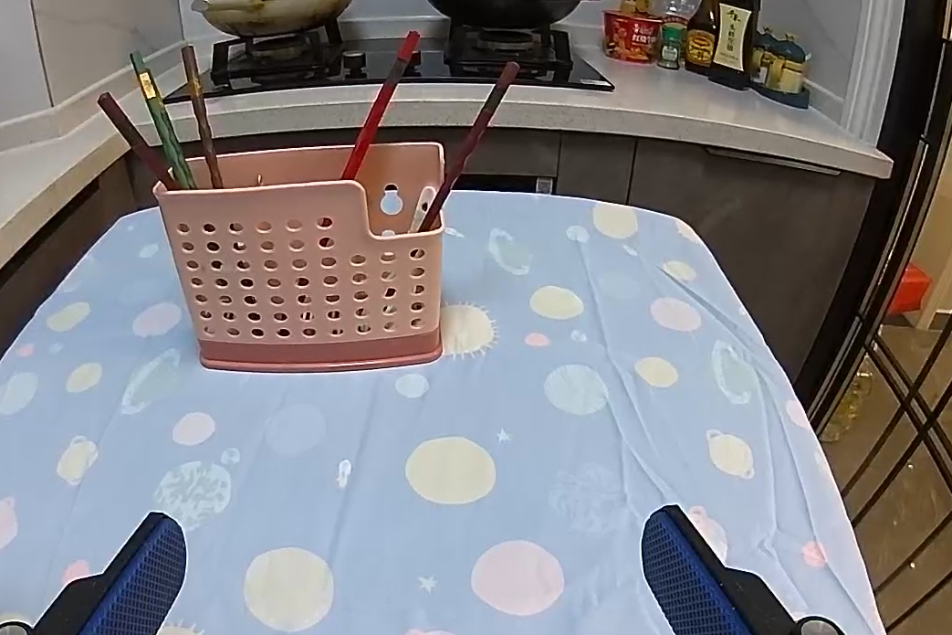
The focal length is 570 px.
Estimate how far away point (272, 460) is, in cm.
34.7
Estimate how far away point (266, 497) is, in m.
0.325
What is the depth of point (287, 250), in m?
0.346
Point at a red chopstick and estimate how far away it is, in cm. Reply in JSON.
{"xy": [410, 45], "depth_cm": 31.9}
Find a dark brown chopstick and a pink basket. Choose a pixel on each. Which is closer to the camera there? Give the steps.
Dark brown chopstick: pixel (110, 106), depth ≈ 26.2 cm
Pink basket: pixel (287, 268), depth ≈ 35.4 cm
Compare the depths: 26.2 < 35.4
Closer to the camera: dark brown chopstick
